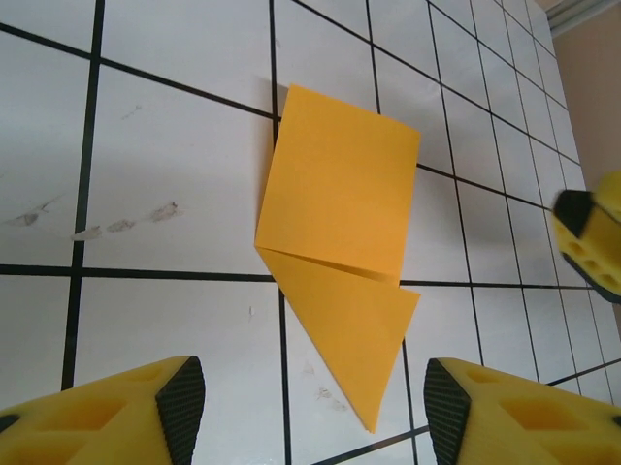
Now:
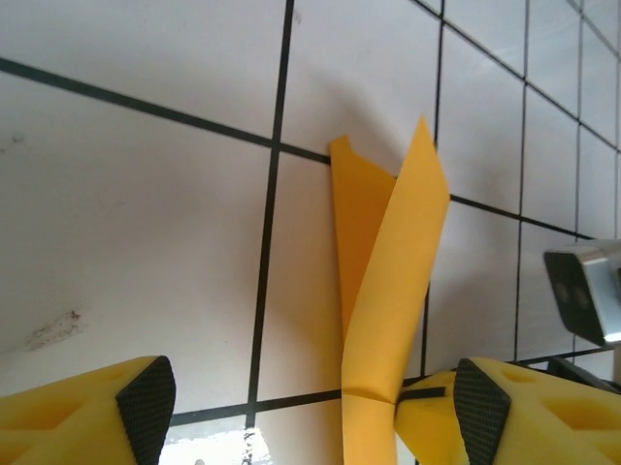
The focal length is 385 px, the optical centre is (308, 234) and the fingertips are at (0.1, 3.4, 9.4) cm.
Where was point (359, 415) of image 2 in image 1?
[350, 300]
